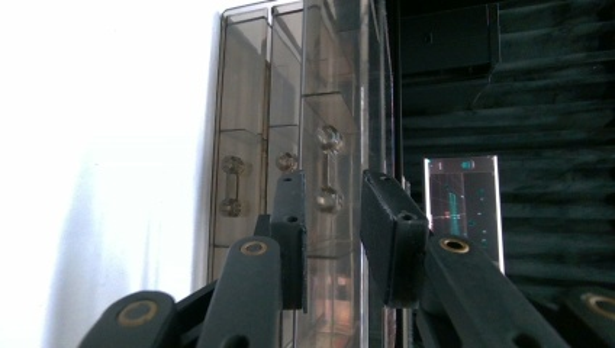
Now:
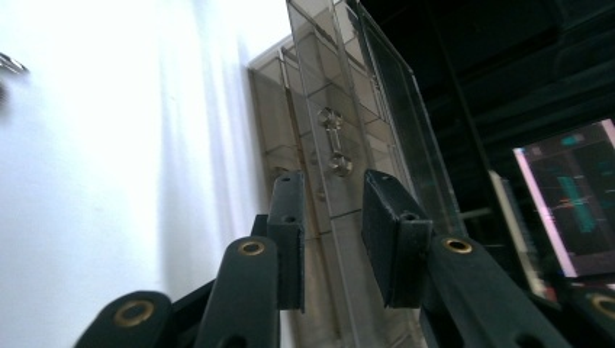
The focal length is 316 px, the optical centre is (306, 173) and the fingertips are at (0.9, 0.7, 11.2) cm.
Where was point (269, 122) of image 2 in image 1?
[232, 94]
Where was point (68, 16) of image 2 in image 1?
out of view
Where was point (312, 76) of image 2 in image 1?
[312, 70]
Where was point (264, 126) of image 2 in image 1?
[224, 97]
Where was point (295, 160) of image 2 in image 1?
[255, 149]
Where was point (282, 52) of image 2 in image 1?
[271, 14]
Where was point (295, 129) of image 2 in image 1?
[264, 115]
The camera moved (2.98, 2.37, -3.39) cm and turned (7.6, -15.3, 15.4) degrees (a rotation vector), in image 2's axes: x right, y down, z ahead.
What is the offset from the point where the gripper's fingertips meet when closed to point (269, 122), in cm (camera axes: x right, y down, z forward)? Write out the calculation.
Match in image 1: (232, 94)
Lens distortion: small
With the camera's turn undone = (232, 94) rotated by (-7.6, 15.3, -15.4) degrees = (306, 149)
Disparity in x = 306 - 269 = 37 px
Pixels from centre = 306 - 306 = 0 px
Depth = (focal length × move right - pixels from centre × move ahead) / disparity = (316 × 2.98 - 0 × (-3.39)) / 37 = (941.68 - 0) / 37 = 941.68 / 37 = 25.5 cm
Right of the camera = (x - centre x) × depth / focal length = (269 - 306) × 25.5 / 316 = -3.0 cm
Down from the camera = (y - centre y) × depth / focal length = (122 - 173) × 25.5 / 316 = -4.1 cm
Offset = (right, down, depth) - fingertips = (-3.0, -4.1, 25.5) - (0.9, 0.7, 11.2) = (-3.9, -4.8, 14.3) cm
Between the fingers? no
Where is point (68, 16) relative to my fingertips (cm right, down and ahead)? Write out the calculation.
Match in image 1: out of view, so can't triangulate
Depth ≈ 15.9 cm
Right of the camera ≈ -12.1 cm
Down from the camera ≈ -8.0 cm
Offset = (right, down, depth) - fingertips = (-12.1, -8.0, 15.9) - (0.9, 0.7, 11.2) = (-13.0, -8.7, 4.7) cm
Between the fingers? no
